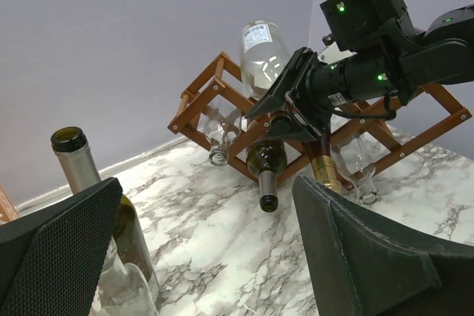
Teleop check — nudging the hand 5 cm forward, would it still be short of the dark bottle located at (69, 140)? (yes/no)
Yes
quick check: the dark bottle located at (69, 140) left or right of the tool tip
Left
